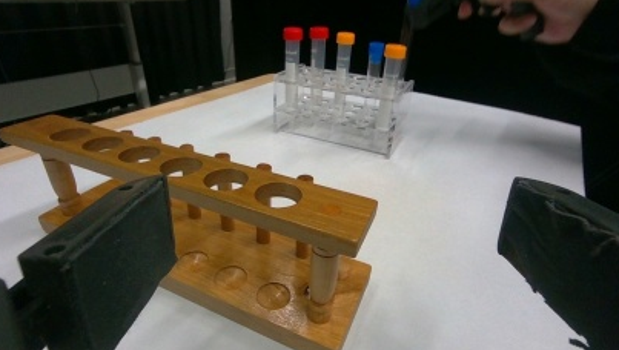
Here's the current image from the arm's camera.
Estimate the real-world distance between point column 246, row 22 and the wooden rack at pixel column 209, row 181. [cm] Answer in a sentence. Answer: Measured in 3D, the distance from point column 246, row 22 to the wooden rack at pixel column 209, row 181 is 146.3 cm.
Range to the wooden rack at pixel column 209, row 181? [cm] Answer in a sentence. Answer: The depth of the wooden rack at pixel column 209, row 181 is 17.6 cm.
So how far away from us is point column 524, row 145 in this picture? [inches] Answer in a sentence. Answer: The estimated depth of point column 524, row 145 from the camera is 17.1 in.
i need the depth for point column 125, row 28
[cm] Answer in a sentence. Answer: The camera sees point column 125, row 28 at a depth of 158.6 cm.
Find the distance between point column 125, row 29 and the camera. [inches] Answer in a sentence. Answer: Point column 125, row 29 has a depth from the camera of 62.6 in.
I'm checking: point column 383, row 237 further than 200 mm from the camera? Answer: Yes.
